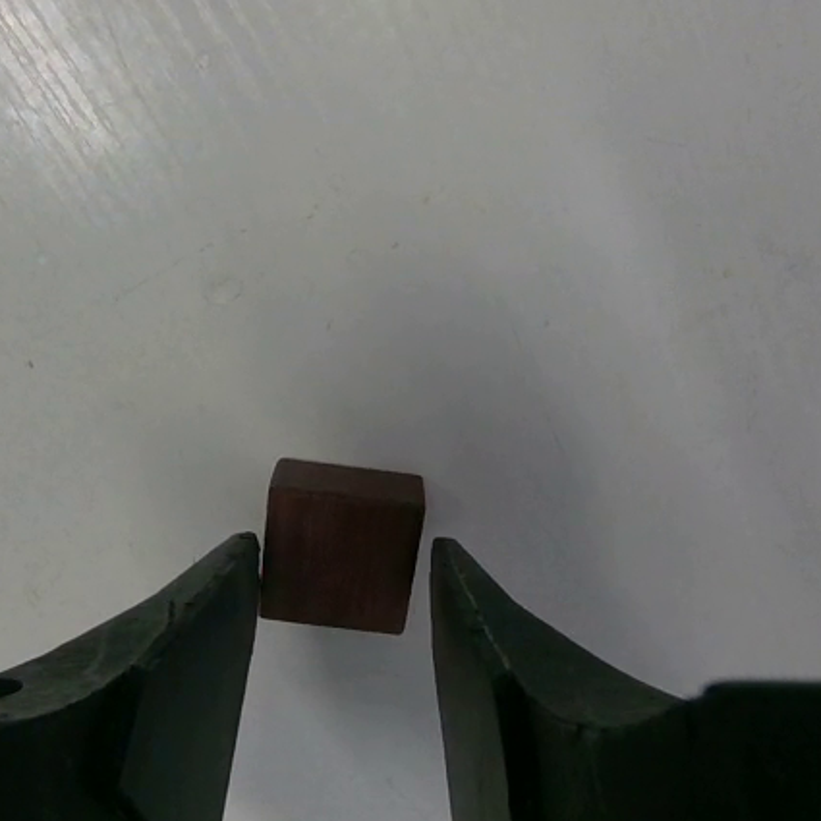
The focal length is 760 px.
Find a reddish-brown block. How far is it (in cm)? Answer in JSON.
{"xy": [342, 536], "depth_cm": 14.2}
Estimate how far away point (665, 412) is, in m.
0.146
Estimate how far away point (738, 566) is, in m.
0.159
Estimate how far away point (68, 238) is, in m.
0.135
